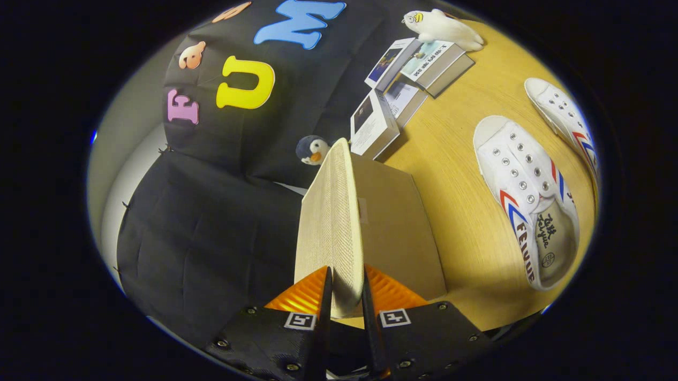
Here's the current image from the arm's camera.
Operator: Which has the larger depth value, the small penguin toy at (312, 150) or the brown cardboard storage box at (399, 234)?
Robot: the small penguin toy
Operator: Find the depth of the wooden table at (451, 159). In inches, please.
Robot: 10.0 in
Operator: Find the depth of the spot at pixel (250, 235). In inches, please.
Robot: 33.5 in
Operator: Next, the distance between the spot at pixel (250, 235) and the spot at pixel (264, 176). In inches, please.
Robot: 19.0 in
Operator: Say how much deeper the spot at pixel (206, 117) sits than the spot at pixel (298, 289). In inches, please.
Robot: 24.1 in
